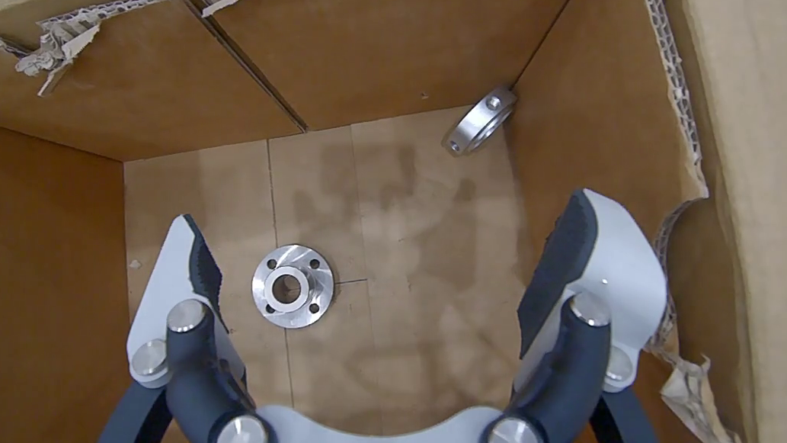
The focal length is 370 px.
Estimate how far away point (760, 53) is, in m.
0.100
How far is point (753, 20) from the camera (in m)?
0.101
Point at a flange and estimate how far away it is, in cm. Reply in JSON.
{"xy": [293, 279], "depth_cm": 25.8}
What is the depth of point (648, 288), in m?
0.080
